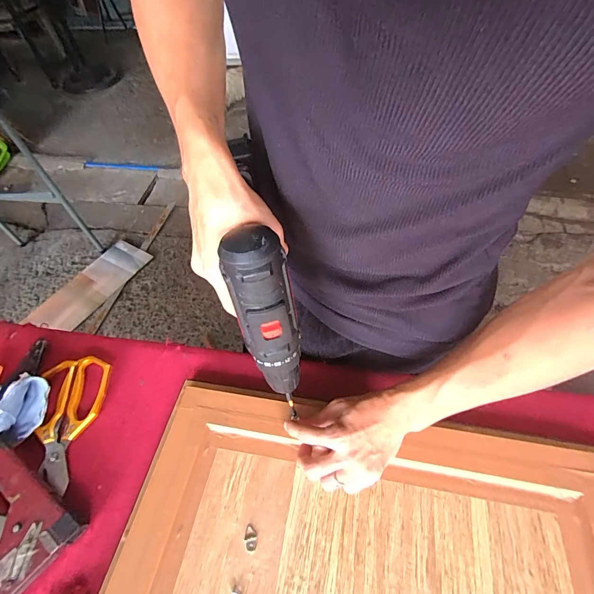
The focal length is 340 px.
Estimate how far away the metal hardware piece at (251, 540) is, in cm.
35.5
